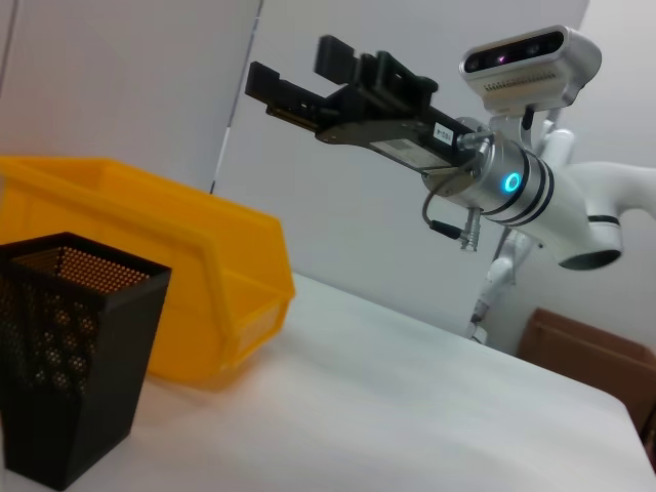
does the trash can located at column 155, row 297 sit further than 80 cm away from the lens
nope
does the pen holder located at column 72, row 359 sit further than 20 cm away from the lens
yep
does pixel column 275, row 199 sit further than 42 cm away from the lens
yep
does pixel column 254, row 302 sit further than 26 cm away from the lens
yep
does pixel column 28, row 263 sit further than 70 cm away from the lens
nope
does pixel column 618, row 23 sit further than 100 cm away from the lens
yep
